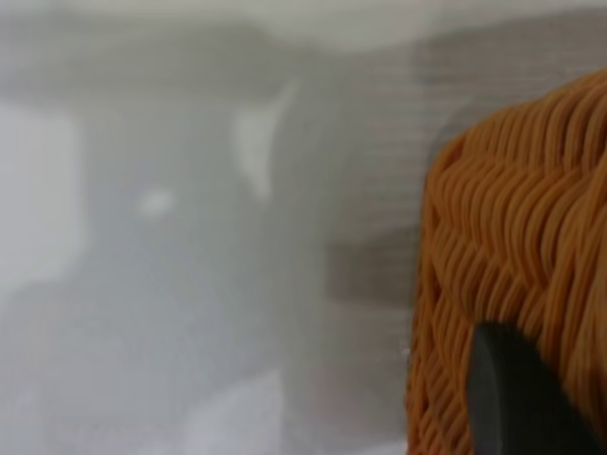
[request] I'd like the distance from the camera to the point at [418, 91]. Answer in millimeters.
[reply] About 214 mm
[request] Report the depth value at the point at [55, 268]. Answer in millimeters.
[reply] About 185 mm
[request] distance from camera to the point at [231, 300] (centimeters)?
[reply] About 20.5 cm
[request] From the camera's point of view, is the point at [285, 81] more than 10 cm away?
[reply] Yes
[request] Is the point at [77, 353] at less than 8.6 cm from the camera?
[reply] No
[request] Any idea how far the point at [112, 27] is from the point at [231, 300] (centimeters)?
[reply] About 9.6 cm
